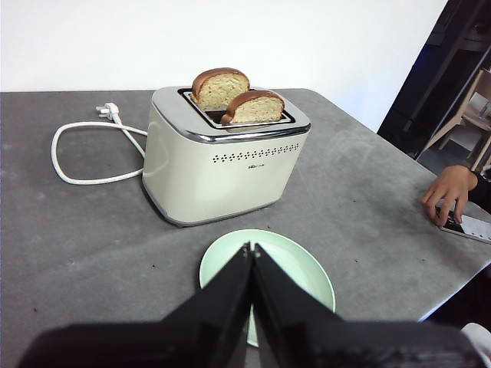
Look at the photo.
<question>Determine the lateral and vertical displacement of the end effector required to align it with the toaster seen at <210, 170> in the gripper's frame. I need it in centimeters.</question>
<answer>The alignment correction needed for the toaster seen at <210, 170> in the gripper's frame is 6 centimeters to the left and 8 centimeters down.</answer>
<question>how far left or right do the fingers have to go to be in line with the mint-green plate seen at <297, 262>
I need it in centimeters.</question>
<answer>In the left-right direction, the mint-green plate seen at <297, 262> is displaced from the claw by 7 centimeters to the right.</answer>
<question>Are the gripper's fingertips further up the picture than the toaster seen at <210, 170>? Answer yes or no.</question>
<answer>No.</answer>
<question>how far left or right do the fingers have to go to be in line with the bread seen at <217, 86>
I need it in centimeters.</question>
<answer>In the left-right direction, the bread seen at <217, 86> is displaced from the claw by 5 centimeters to the left.</answer>
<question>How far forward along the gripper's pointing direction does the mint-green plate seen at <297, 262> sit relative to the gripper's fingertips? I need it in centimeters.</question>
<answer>The along-axis distance from the fingertips to the mint-green plate seen at <297, 262> works out to 36 centimeters.</answer>
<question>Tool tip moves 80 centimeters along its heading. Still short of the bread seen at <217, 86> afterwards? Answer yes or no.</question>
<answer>No.</answer>
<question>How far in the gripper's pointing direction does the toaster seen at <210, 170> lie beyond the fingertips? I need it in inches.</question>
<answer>Projected onto the approach axis, the distance from the fingertips to the toaster seen at <210, 170> comes to 14 inches.</answer>
